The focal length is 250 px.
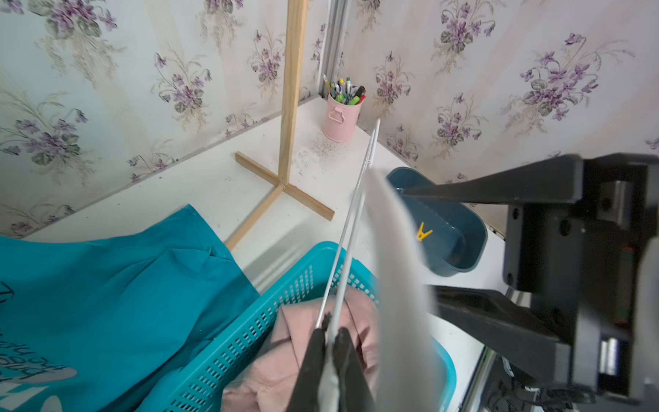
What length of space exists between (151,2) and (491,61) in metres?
0.647

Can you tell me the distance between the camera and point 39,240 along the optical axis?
437 mm

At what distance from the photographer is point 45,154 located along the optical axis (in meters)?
0.416

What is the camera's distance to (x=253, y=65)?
609 millimetres

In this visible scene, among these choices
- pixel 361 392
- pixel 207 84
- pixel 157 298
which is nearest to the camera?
pixel 361 392

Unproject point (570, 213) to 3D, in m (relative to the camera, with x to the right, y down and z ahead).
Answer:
(0.117, 0.003, 0.119)

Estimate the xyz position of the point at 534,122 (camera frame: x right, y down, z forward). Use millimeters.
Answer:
(436, -167, 520)

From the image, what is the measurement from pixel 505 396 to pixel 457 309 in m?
0.446

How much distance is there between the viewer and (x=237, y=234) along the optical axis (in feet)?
1.600

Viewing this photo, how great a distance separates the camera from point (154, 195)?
1.703 ft

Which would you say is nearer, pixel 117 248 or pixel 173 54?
pixel 117 248

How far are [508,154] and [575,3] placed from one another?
273 millimetres

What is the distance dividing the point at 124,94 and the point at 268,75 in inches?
12.91

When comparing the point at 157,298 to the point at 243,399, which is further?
the point at 157,298

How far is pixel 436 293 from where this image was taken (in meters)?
0.161

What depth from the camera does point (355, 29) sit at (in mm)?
679

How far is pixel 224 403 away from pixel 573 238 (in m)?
0.390

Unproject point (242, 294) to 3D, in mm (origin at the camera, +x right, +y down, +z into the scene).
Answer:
(-152, 144, 444)

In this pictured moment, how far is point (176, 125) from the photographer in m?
0.554

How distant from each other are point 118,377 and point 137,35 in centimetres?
47.0

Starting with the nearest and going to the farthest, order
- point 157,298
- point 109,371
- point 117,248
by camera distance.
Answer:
1. point 109,371
2. point 157,298
3. point 117,248

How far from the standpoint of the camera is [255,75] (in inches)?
24.85

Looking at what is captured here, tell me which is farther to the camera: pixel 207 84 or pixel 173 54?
pixel 207 84
